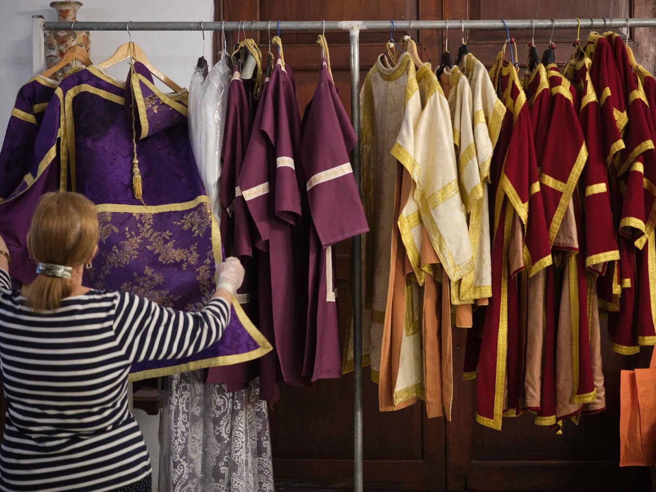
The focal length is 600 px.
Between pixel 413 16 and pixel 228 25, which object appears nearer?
pixel 228 25

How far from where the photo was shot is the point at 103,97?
1846 millimetres

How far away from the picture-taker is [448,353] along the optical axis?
5.92 feet

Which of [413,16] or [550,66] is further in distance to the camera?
[413,16]

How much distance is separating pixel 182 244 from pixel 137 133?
1.23 ft

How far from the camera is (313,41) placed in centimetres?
269

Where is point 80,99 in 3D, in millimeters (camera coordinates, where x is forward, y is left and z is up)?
(1823, 757, 450)

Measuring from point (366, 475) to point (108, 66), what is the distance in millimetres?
2078

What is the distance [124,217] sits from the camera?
70.8 inches

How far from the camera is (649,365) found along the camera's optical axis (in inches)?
103

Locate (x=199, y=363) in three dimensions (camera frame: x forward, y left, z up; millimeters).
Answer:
(1735, 375, -340)

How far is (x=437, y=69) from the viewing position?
2004 millimetres

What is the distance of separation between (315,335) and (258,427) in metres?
0.41

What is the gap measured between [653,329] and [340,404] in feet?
4.73

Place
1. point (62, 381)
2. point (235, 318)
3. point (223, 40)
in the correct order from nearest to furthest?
point (62, 381), point (235, 318), point (223, 40)

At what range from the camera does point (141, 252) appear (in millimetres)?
1800

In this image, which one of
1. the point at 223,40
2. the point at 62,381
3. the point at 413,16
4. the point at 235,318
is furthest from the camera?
the point at 413,16

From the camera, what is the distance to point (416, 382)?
6.24 feet

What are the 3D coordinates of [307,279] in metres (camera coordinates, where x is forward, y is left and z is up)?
(1.86, 0.06, -0.10)

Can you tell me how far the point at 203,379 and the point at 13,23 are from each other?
1.93 metres

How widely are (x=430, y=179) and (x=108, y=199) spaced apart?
3.16 ft

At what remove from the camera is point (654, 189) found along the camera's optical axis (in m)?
1.77
